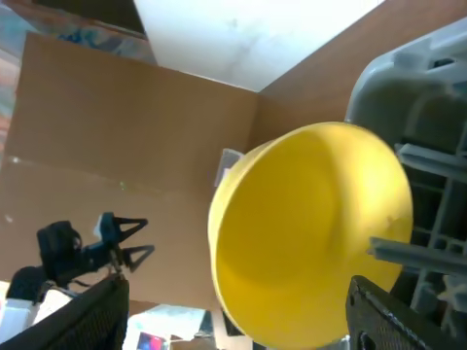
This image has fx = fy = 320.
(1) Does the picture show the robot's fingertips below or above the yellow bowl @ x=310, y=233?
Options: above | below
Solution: below
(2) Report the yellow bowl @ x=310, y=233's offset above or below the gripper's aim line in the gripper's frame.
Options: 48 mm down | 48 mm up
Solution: 48 mm down
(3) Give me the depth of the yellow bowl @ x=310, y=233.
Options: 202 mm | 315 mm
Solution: 202 mm
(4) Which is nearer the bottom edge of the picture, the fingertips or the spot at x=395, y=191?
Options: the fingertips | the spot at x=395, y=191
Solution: the fingertips
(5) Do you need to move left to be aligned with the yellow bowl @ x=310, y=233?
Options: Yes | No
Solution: No
